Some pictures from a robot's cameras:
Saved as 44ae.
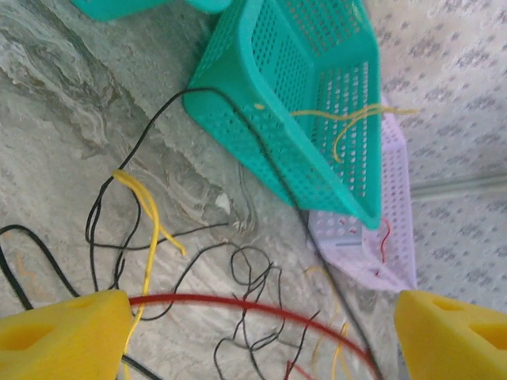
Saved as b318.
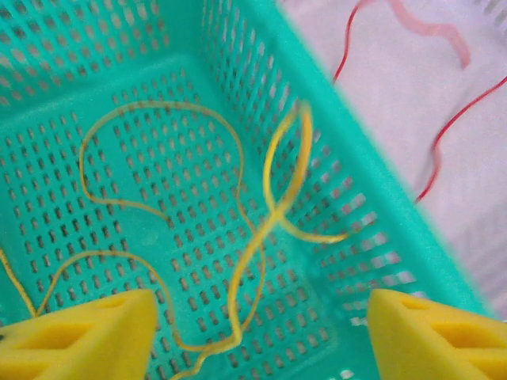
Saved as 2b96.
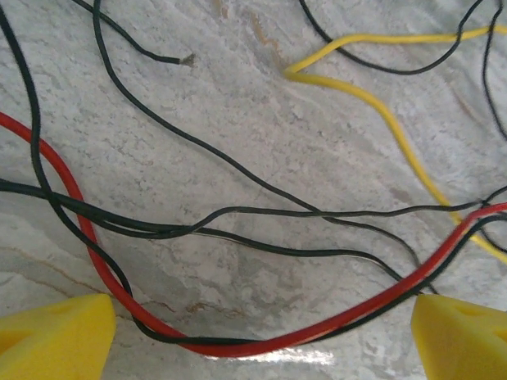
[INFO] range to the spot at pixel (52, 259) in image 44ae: 18.0 centimetres
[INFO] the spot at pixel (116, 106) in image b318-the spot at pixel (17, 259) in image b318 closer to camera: The spot at pixel (17, 259) in image b318
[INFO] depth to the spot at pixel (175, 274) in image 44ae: 24.7 centimetres
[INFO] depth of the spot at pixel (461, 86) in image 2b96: 15.0 centimetres
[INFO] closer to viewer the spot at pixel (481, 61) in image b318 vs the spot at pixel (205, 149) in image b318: The spot at pixel (205, 149) in image b318
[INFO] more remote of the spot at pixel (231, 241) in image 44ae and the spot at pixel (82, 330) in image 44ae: The spot at pixel (231, 241) in image 44ae
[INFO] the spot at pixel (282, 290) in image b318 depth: 22.1 centimetres
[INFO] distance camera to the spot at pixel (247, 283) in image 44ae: 31.3 centimetres
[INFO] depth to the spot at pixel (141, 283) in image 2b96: 10.7 centimetres
